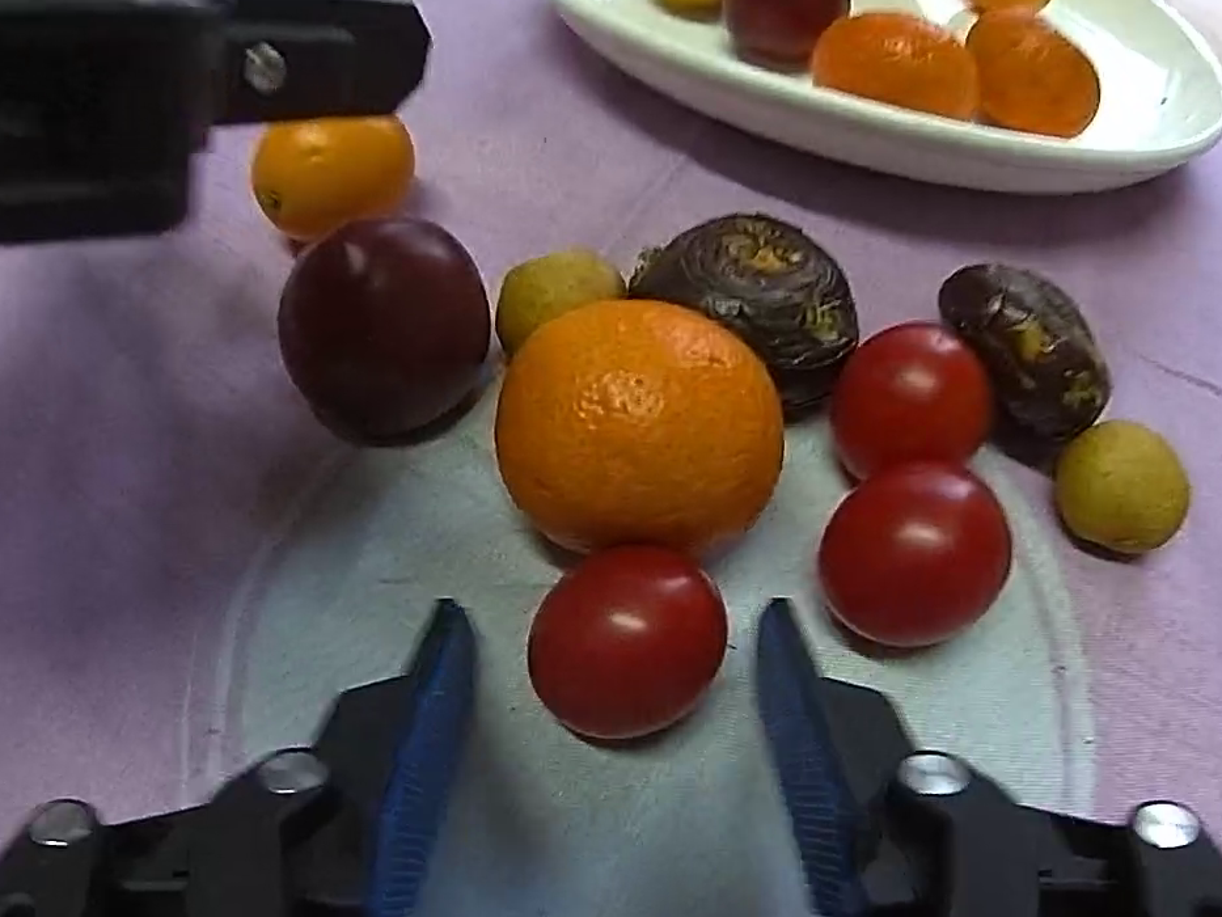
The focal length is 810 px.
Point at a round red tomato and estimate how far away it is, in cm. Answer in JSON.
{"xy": [629, 638], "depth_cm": 10.7}
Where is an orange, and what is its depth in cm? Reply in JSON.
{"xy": [637, 419], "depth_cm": 11.3}
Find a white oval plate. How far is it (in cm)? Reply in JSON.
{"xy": [1161, 83], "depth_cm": 23.0}
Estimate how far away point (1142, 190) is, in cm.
21.2
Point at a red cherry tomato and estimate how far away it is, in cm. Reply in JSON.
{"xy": [913, 391], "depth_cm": 13.3}
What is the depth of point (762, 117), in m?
0.180
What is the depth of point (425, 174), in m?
0.202
